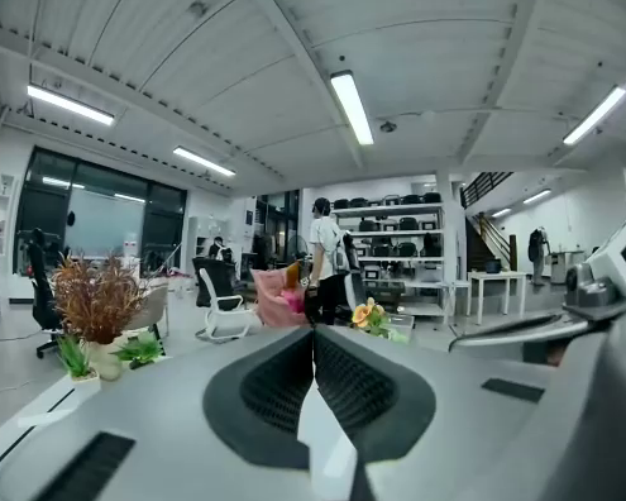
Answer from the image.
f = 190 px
(1) how far is point [276, 94] from point [349, 208] in real life
I need it in feet.
Solution: Around 7.3 feet, point to point.
(2) Let me check the distance from point [135, 162] to point [264, 123]. I need it in feet.
Solution: I get 9.4 feet.
(3) Need the farther of point [264, 123] and point [135, 162] from the camera.
Solution: The farther one is point [135, 162].
(4) From the camera, how far is point [184, 124], in feet?
Solution: Roughly 6.7 feet.
